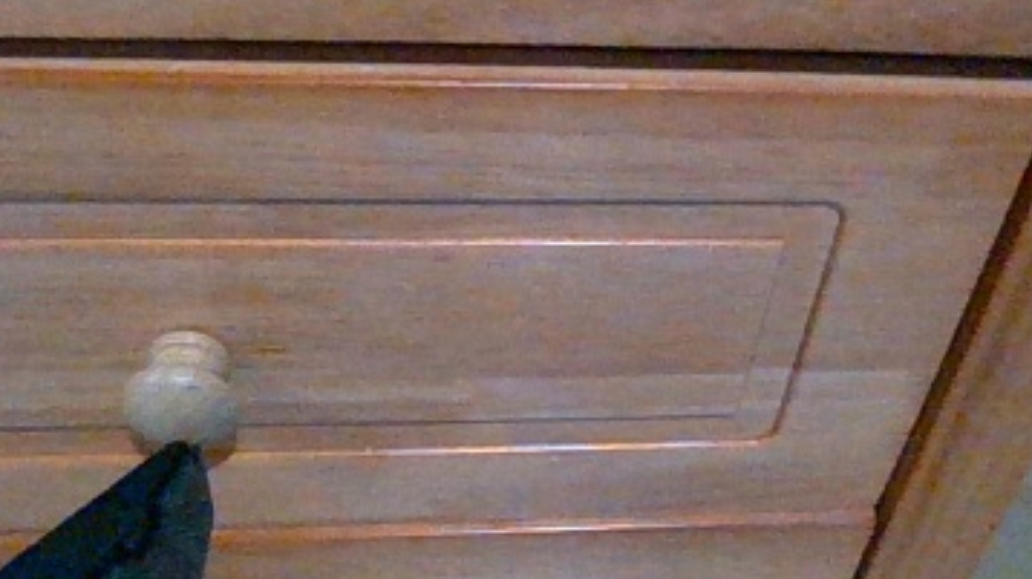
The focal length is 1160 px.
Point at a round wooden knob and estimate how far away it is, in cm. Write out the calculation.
Pixel: (180, 387)
Opposite edges: (125, 396), (237, 396)
Span in the image = 237 - 125 = 112 px
True span ≈ 2.4 cm
Depth = focal length * true span / span in the image = 1160 * 2.4 / 112 = 24.9 cm
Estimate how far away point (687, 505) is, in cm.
31.8
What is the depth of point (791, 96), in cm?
23.2
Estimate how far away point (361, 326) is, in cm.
26.0
